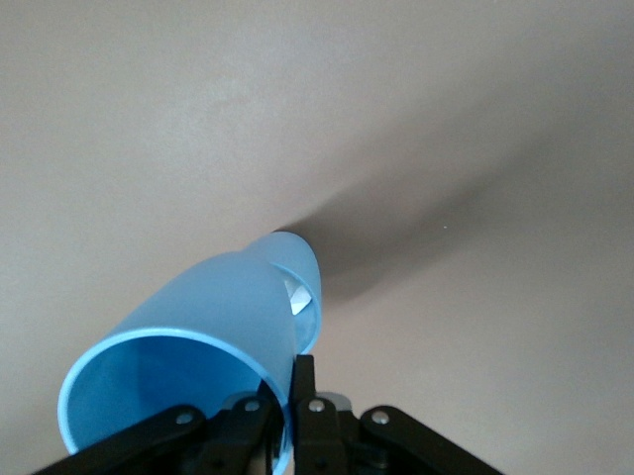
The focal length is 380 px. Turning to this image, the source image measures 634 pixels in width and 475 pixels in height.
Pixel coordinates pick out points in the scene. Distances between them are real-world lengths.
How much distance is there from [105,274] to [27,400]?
0.644ft

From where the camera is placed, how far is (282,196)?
329 mm

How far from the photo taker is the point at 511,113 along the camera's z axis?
0.296 meters

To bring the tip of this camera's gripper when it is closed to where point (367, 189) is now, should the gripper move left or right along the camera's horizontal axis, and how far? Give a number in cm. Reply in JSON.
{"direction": "right", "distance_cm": 5.1}

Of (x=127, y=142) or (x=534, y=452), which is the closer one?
(x=127, y=142)

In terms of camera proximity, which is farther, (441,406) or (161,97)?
(441,406)

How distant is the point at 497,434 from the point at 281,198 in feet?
1.078

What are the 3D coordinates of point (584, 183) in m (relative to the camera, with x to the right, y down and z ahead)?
(0.216, -0.045, 0.309)

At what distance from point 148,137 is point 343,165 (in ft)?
0.545

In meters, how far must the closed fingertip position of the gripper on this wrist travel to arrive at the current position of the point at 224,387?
0.048

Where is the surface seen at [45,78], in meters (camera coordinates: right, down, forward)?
(-0.226, -0.132, 0.312)

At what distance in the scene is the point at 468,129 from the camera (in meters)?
0.302

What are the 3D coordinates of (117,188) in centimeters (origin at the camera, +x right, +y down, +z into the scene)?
(-17.9, -4.5, 33.7)

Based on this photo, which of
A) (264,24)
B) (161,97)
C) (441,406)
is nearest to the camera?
(264,24)

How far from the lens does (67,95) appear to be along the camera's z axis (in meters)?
0.315

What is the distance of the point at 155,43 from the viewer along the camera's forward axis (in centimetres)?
29.8

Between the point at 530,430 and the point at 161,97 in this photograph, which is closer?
the point at 161,97

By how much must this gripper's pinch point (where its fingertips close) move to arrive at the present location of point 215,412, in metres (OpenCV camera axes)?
(-0.038, 0.022, 0.015)

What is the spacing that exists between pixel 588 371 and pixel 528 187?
0.644ft

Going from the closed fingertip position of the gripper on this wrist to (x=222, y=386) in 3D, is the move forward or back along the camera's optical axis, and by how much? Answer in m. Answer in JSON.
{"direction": "forward", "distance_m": 0.028}

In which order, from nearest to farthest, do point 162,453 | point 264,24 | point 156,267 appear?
1. point 162,453
2. point 264,24
3. point 156,267

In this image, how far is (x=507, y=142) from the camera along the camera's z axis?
30.3 cm

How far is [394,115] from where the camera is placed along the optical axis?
0.302 meters

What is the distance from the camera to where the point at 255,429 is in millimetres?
105

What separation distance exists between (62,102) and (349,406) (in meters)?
0.340

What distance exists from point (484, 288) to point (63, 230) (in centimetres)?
39.1

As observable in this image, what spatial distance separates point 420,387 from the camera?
38.1cm
